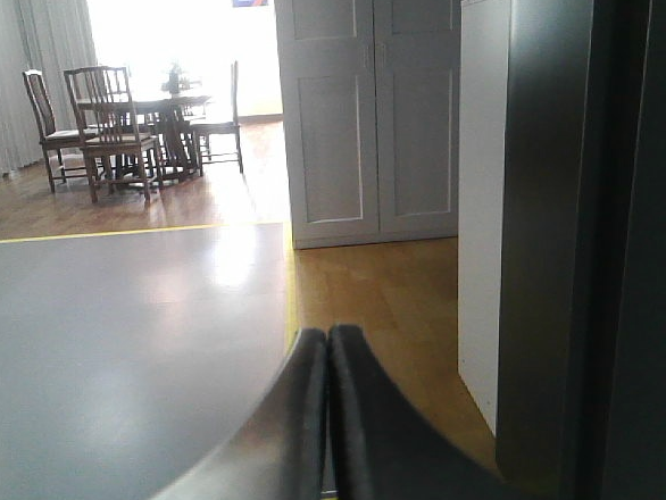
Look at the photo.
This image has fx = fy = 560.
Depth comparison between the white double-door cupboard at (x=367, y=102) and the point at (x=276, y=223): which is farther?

the point at (x=276, y=223)

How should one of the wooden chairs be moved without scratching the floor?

Lift it rather than dragging it

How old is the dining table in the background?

I can't tell the table's age from this photo.

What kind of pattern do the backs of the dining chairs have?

Vertical slats

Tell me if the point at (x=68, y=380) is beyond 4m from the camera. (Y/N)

N

